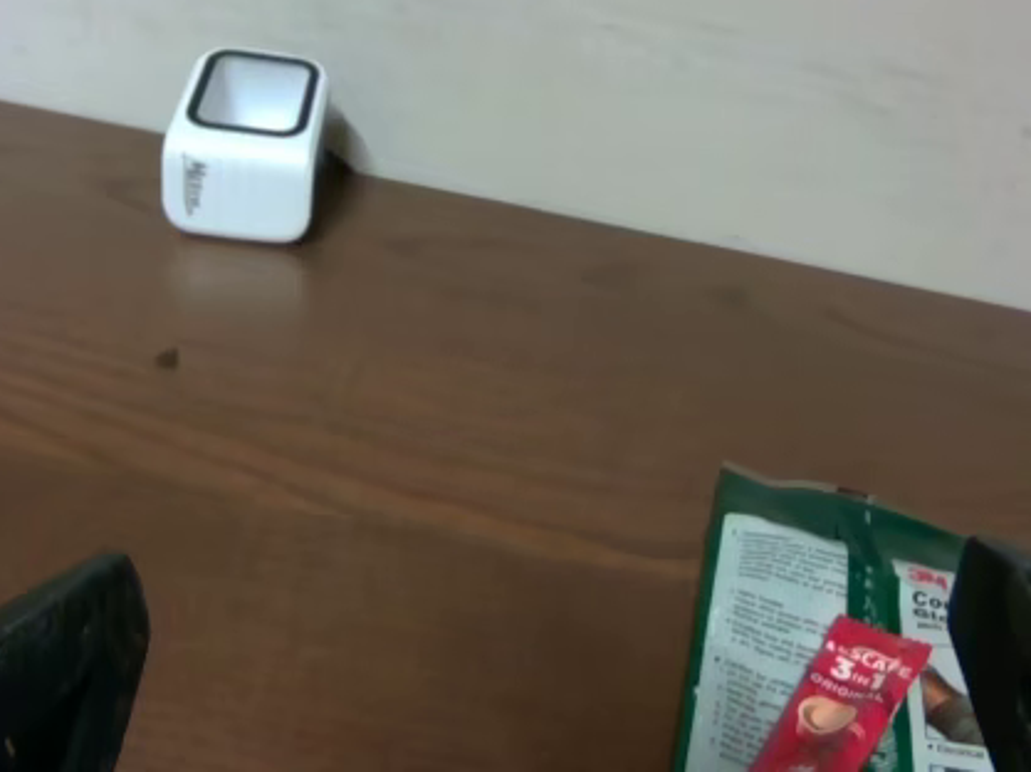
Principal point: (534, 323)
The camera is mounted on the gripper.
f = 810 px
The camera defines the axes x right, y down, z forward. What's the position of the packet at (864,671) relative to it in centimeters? (11.7, 12.3, 28.2)
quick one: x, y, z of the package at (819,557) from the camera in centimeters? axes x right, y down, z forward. (11.7, 9.6, 32.9)
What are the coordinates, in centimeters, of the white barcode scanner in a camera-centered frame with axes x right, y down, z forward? (-17.2, -10.5, 46.9)
